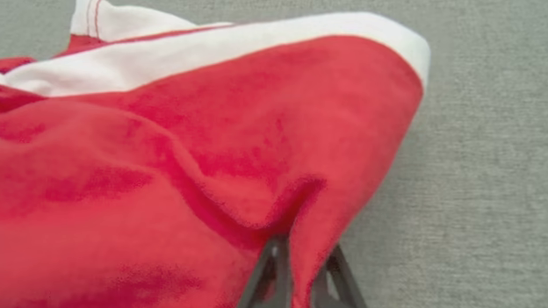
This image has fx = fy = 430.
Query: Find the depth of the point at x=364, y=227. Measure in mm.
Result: 134 millimeters
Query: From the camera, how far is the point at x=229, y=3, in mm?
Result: 229 millimeters
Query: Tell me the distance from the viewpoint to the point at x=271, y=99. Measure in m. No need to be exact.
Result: 0.13 meters
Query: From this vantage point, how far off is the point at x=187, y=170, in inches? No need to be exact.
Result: 5 inches
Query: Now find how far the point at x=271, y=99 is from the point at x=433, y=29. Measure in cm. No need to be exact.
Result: 11 centimeters
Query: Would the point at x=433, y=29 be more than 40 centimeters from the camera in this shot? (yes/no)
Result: No
